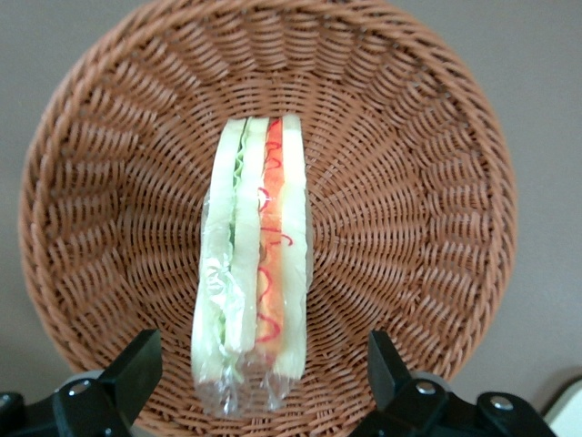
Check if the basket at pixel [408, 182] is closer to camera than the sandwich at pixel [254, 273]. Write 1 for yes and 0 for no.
0
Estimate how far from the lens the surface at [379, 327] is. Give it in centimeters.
Maybe 27.0 cm.
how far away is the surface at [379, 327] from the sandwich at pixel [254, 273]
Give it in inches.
I get 6.0 in.
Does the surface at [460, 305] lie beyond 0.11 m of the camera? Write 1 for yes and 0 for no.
1
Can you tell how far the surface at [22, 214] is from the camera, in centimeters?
I'd say 19.4 cm.
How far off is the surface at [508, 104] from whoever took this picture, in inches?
Depth: 10.4 in.
